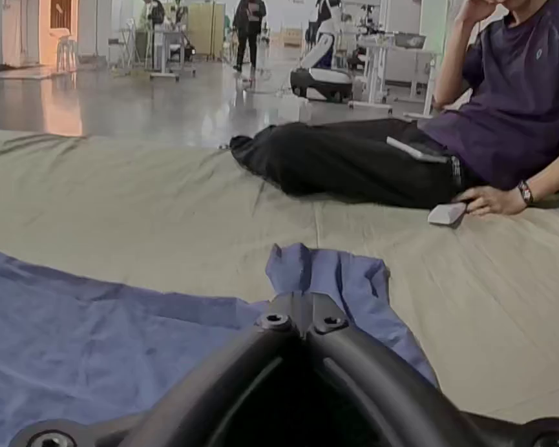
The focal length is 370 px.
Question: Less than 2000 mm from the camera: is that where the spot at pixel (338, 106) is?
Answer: No.

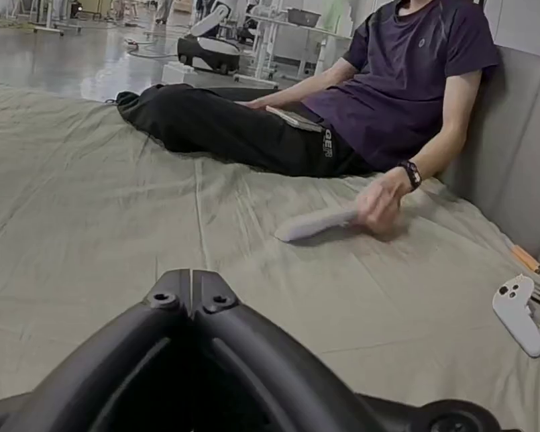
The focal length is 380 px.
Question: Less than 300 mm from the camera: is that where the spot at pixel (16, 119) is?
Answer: No.

